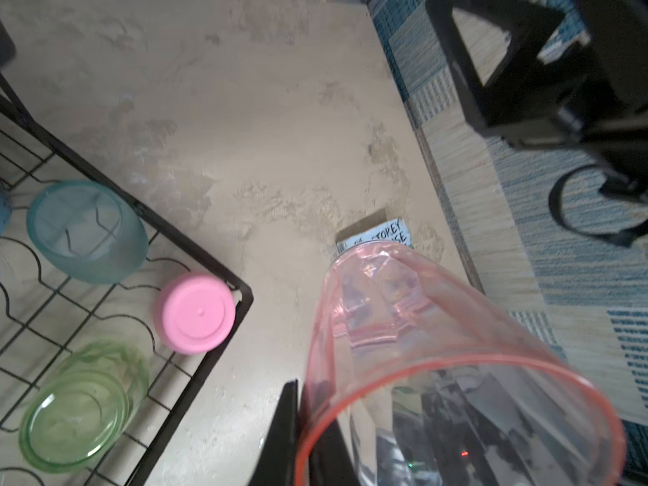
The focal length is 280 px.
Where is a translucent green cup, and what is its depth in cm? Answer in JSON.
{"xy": [90, 397], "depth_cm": 20.2}
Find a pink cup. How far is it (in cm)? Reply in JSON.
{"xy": [194, 305], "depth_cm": 23.0}
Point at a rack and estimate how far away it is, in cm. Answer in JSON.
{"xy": [4, 331], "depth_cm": 25.5}
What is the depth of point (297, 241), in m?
0.42
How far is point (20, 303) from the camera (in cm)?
26.3
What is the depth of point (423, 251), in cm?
55.2
